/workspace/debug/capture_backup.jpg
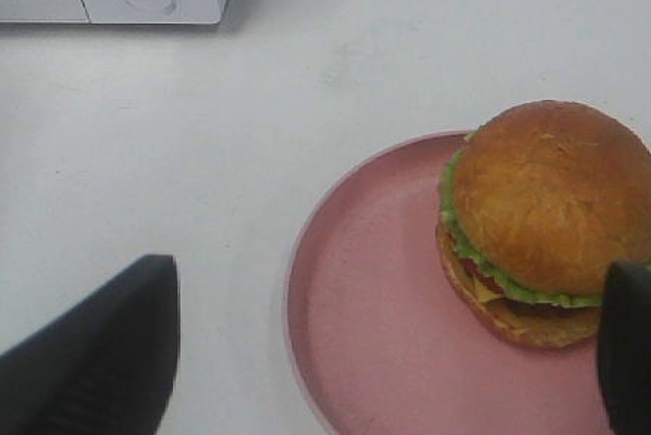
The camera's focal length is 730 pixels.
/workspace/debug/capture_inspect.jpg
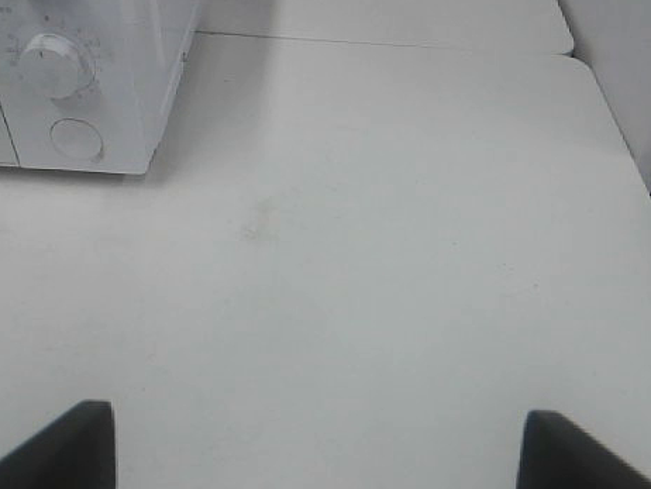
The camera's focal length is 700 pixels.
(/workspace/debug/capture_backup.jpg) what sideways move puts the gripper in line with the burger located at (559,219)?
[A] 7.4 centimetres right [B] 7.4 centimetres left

[A]

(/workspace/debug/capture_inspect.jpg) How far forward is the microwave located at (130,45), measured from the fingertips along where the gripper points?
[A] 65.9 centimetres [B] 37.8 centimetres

[B]

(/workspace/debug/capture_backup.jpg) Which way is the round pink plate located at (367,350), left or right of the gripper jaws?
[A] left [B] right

[A]

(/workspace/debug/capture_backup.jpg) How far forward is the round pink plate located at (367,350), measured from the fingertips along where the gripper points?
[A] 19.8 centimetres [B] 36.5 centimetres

[A]

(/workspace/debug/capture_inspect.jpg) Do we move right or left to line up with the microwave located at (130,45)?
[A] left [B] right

[A]

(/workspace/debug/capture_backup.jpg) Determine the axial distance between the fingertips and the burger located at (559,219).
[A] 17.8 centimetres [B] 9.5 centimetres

[A]

